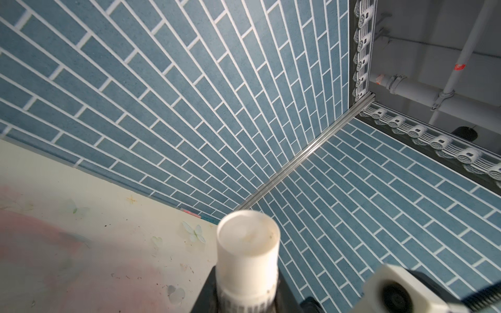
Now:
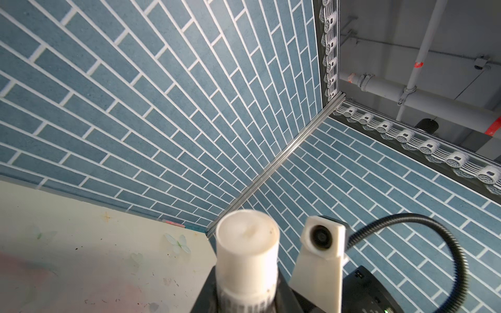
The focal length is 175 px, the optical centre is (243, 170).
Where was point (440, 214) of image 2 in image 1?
[476, 229]
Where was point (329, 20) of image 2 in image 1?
[365, 15]
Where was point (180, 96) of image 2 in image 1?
[207, 87]
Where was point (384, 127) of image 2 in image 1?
[417, 131]
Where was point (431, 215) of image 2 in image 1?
[466, 230]
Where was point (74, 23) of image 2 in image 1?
[117, 13]
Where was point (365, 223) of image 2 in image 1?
[388, 231]
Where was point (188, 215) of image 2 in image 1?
[205, 206]
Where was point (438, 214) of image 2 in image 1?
[474, 230]
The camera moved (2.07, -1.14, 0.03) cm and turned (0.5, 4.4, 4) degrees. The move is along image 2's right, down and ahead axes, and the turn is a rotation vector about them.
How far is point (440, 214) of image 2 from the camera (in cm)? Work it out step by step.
In image 1: (476, 229)
Lens distortion: small, but non-square pixels can throw off triangulation
Depth by eye ~ 56.7 cm
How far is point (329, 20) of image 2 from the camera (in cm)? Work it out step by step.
In image 1: (365, 15)
Lens distortion: small, but non-square pixels can throw off triangulation
Depth by eye ~ 59.5 cm
